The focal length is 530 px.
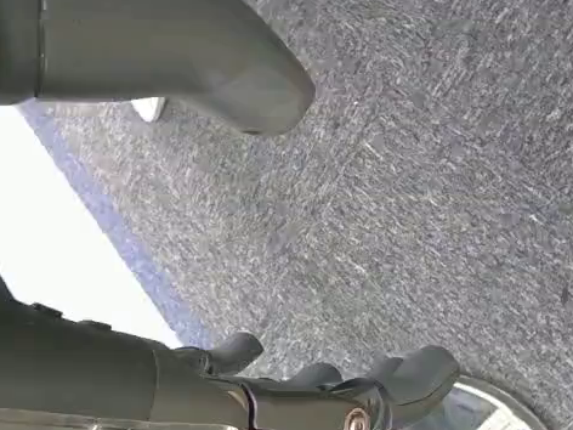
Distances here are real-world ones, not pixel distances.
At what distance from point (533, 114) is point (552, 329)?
0.294 metres

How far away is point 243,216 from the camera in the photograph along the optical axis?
1097 millimetres

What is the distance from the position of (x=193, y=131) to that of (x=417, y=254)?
59.3cm

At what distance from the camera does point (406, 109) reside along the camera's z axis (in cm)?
81.6

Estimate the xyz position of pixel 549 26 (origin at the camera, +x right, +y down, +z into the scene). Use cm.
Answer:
(33.8, -24.2, 66.2)

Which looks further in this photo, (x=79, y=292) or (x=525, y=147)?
(x=79, y=292)

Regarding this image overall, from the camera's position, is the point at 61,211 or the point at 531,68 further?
the point at 61,211

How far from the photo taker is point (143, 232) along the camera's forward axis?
4.439 ft

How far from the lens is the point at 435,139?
788 mm

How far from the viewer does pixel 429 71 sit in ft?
2.571

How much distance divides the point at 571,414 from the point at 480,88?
0.471 metres

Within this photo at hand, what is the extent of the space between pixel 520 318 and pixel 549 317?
4.0 cm

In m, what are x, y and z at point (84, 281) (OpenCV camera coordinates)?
(-0.525, 0.174, 1.393)

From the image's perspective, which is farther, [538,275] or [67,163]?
[67,163]

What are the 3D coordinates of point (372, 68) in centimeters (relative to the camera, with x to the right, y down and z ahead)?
(13.9, -23.6, 85.2)

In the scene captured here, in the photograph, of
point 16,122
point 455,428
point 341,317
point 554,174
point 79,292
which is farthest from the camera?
point 16,122

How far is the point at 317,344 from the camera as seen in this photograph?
991mm

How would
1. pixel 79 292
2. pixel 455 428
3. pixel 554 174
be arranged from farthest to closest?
pixel 79 292
pixel 455 428
pixel 554 174

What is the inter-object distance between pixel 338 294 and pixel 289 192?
21.3 cm

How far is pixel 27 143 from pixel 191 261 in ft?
2.439

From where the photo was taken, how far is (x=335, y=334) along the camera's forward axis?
95.8 centimetres

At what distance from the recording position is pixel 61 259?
4.603 ft

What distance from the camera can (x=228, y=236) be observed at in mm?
1135
